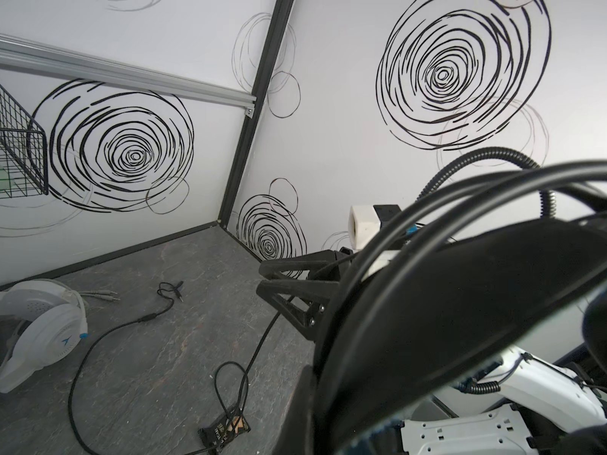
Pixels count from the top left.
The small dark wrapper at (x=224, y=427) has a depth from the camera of 0.482 m.
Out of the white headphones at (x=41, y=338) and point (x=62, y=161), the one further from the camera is point (x=62, y=161).
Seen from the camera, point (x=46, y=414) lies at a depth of 0.427 m.
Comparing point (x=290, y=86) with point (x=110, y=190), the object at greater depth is point (x=290, y=86).
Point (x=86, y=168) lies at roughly 0.572 m from the camera.
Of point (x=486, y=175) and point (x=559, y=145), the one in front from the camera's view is point (x=486, y=175).
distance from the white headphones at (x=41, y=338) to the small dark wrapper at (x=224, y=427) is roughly 0.326 m
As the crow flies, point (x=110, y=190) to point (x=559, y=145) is 0.963 m.
